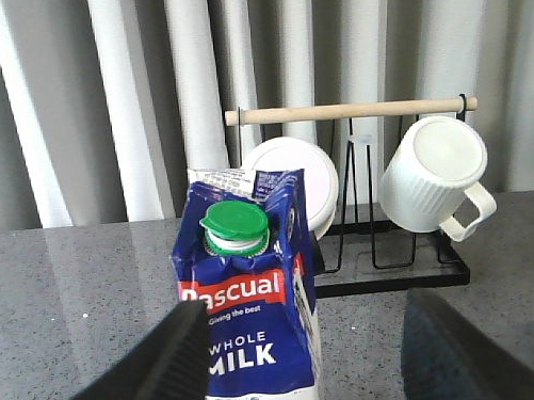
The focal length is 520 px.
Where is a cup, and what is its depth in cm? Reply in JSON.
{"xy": [437, 166], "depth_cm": 44.8}
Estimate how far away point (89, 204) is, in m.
0.68
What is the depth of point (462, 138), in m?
0.46
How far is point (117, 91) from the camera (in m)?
0.61
